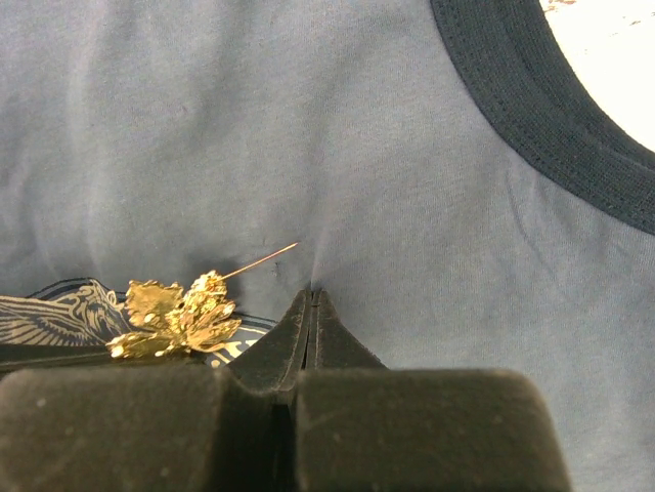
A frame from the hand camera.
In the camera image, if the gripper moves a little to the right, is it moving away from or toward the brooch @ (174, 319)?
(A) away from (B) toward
A
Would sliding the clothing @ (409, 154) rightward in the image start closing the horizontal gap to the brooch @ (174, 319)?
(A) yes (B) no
B
